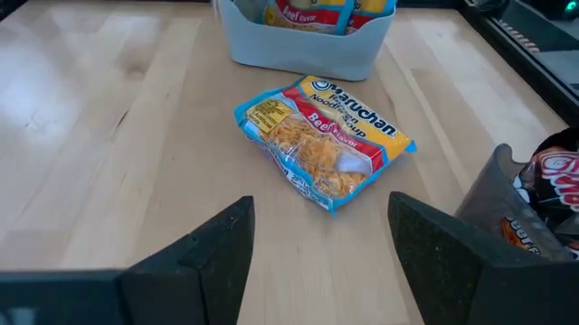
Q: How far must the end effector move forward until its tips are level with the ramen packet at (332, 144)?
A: ~13.8 centimetres
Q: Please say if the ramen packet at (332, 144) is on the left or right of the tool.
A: Right
